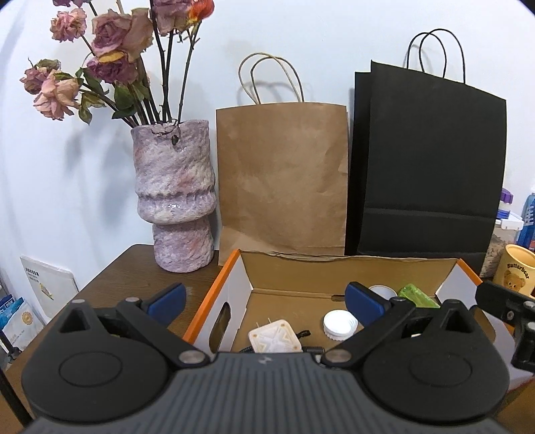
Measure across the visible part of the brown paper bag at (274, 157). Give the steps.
True size ≈ 20.6 cm
Edge pixels: (217, 159), (347, 156)
Size in pixels = √((347 − 217)² + (159 − 156)²) = 130 px
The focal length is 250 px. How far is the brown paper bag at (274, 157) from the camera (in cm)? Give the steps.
Depth = focal length × true size ÷ size in pixels = 250 × 20.6 ÷ 130 = 39.6 cm
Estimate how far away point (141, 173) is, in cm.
33.1
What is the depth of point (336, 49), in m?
0.34
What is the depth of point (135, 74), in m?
0.24
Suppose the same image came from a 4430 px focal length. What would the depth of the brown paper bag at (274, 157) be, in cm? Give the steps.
Depth = focal length × true size ÷ size in pixels = 4430 × 20.6 ÷ 130 = 702.0 cm
